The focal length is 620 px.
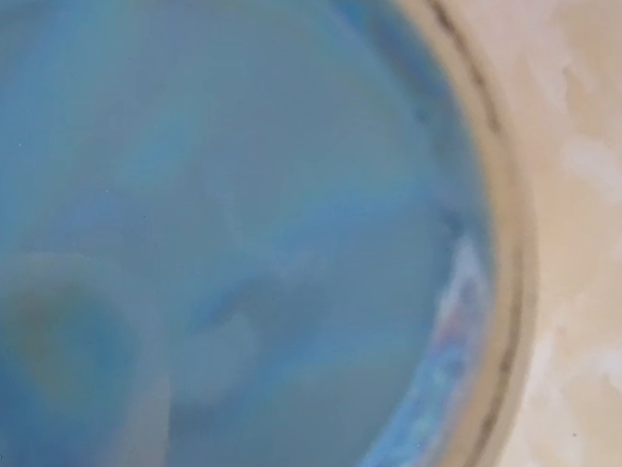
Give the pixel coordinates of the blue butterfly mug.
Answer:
(120,255)

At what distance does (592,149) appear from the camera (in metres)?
0.228

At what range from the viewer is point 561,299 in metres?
0.216

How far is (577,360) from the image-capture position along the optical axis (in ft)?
0.707

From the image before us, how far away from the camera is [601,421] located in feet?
0.708

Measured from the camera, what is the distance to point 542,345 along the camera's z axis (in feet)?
0.695

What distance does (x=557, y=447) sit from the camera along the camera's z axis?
209 millimetres

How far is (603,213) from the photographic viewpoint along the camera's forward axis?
0.226 metres
